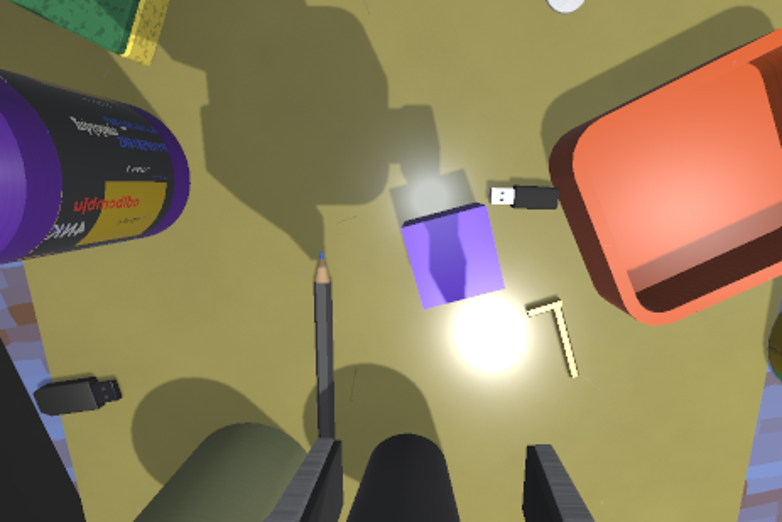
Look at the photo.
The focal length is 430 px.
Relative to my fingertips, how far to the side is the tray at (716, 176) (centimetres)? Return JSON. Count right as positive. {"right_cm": 14.7}
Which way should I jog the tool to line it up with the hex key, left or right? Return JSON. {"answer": "right"}
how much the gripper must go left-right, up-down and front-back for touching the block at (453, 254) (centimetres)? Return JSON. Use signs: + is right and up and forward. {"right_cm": 0.8, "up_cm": 5.1, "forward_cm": 8.8}
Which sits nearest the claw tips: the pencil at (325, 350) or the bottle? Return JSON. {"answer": "pencil"}
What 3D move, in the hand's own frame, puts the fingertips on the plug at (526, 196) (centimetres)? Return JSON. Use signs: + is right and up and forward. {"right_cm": 4.6, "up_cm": 7.7, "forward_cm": 11.7}
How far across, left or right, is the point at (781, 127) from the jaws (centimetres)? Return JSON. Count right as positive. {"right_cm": 17.3}
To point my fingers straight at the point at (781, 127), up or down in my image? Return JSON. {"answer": "up"}
